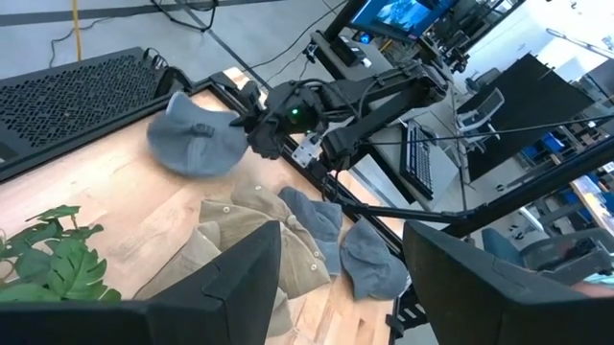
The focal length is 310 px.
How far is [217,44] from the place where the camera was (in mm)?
2686

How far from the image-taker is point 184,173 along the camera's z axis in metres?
0.61

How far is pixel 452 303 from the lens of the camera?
0.248ft

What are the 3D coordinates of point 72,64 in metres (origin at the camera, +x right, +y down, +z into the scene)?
(-0.720, -0.337, 0.932)

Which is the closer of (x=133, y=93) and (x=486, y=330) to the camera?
(x=486, y=330)

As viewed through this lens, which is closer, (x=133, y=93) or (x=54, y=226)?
(x=54, y=226)

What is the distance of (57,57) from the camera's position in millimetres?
1650

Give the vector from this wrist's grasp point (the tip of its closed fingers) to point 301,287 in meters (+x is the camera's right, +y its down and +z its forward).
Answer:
(-0.021, 0.136, 0.319)

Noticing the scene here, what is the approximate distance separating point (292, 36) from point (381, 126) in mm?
3531

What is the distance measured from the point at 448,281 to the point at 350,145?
2.284ft

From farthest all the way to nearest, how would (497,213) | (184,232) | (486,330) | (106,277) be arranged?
(497,213) > (184,232) > (106,277) > (486,330)

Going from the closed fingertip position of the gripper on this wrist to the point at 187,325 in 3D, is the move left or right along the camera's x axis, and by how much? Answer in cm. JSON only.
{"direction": "left", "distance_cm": 2.8}

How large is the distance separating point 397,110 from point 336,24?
595 mm

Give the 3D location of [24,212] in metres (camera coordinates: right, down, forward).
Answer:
(-0.393, 0.050, 0.423)

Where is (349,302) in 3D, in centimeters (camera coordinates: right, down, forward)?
(9.1, 28.8, 70.3)

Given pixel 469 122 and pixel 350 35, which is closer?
pixel 350 35

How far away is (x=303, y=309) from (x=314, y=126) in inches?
14.26

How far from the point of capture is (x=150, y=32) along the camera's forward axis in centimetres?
224.4

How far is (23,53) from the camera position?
1.55 meters

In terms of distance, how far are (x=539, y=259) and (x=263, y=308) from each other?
3.04 meters

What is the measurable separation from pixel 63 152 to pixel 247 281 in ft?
1.87

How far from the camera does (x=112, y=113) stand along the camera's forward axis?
3.037 ft

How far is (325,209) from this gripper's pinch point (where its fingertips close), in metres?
0.66

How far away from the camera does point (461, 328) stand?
0.07 m

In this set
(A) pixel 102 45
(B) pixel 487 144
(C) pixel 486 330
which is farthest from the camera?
(B) pixel 487 144

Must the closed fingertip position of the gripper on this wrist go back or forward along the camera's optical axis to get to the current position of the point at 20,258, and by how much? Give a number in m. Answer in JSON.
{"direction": "forward", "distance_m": 0.203}

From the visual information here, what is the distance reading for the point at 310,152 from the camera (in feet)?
2.98
